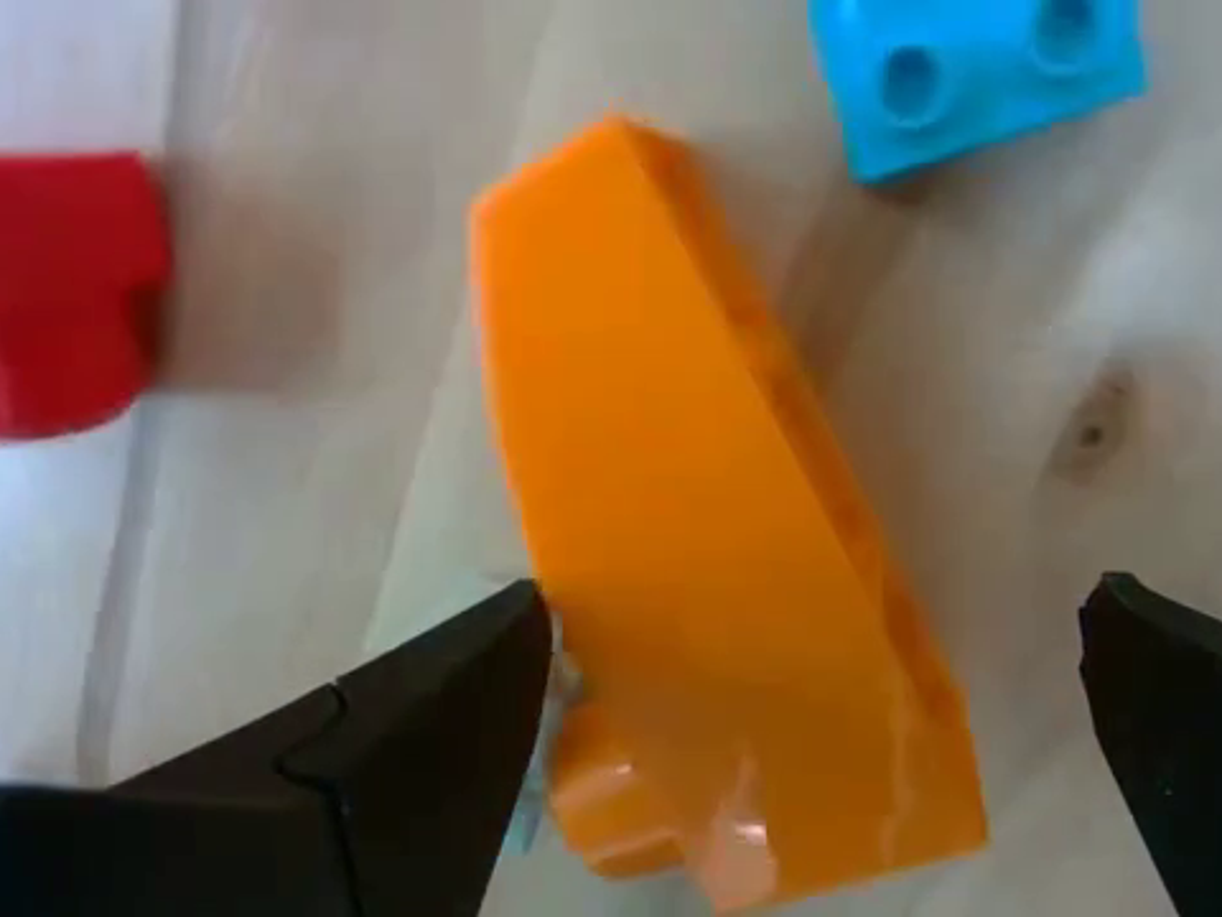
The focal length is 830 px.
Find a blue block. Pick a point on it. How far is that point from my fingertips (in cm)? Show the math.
Where the fingertips would meet: at (809, 610), depth ≈ 11.0 cm
Blue block: at (981, 75), depth ≈ 8.6 cm
Forward = object depth − fingertip depth = 8.6 − 11.0 = -2.4 cm
Right of the fingertips ≈ 1.6 cm
Down from the fingertips ≈ -6.0 cm
Distance = √(forward² + right² + down²) = √((-2.4)² + 1.6² + (-6.0)²) = 6.7 cm
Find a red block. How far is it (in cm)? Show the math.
Pixel: (26, 281)
Opposite edges: (42, 154), (42, 436)
Span in the image = 436 − 154 = 282 px
Real span ≈ 3.9 cm
Distance = focal length × real span / span in the image = 830 × 3.9 / 282 = 11.5 cm
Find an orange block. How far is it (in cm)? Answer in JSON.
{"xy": [714, 635], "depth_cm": 9.5}
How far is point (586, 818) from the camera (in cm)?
11.0
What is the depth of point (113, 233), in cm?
11.6
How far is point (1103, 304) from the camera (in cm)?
10.9
